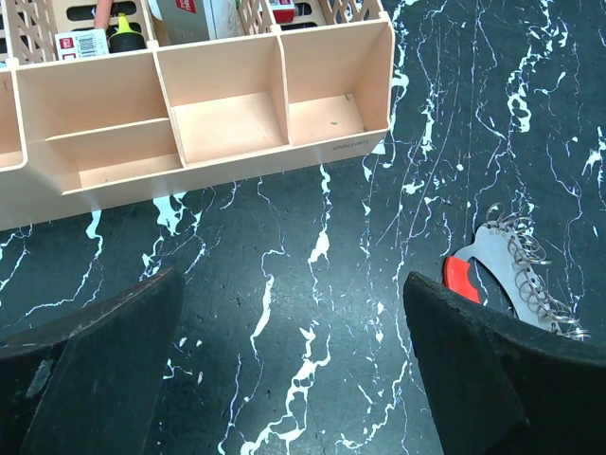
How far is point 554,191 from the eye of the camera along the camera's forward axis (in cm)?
35.0

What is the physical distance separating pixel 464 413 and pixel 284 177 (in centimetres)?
24.4

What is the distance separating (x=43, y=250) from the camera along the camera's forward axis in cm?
27.3

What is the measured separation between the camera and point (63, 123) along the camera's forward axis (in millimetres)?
258

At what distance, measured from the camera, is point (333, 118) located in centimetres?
33.1

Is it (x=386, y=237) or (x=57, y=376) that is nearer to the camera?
(x=57, y=376)

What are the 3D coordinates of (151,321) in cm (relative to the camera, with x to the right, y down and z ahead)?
(-4.6, 2.9, 11.7)

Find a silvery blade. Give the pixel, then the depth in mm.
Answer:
[497,263], 320 mm

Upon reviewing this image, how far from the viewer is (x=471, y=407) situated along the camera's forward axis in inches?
3.56

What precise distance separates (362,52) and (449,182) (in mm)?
138

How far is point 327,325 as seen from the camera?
288 millimetres

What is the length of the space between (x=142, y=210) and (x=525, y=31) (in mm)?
431

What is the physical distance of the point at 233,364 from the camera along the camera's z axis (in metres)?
0.272

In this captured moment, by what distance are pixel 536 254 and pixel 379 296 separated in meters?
0.155

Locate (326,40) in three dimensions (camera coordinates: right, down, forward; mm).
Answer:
(21, -134, 261)

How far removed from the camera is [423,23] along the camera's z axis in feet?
1.242

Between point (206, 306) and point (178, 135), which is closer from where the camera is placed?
point (178, 135)

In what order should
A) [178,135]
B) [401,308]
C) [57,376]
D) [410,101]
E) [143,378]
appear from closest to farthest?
1. [57,376]
2. [143,378]
3. [178,135]
4. [401,308]
5. [410,101]
